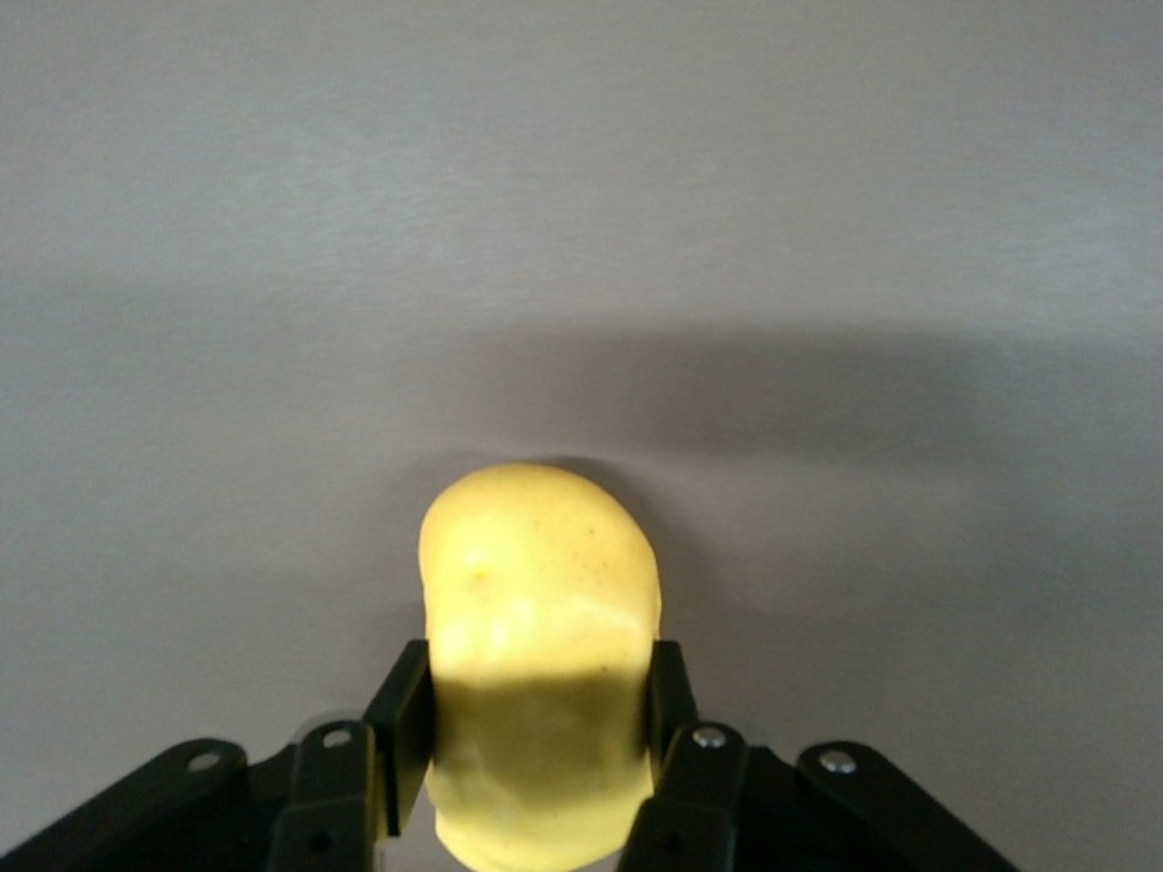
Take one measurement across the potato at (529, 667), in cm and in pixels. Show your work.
True size ≈ 4.4 cm
Opposite edges: (429, 667), (649, 667)
Apparent size = 649 - 429 = 220 px
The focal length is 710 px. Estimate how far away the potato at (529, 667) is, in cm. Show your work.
Distance = focal length * true size / apparent size = 710 * 4.4 / 220 = 14.2 cm
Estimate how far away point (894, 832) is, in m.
0.092
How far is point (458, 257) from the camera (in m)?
0.160
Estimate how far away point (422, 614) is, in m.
0.175
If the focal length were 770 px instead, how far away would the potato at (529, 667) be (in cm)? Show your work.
Distance = focal length * true size / apparent size = 770 * 4.4 / 220 = 15.4 cm
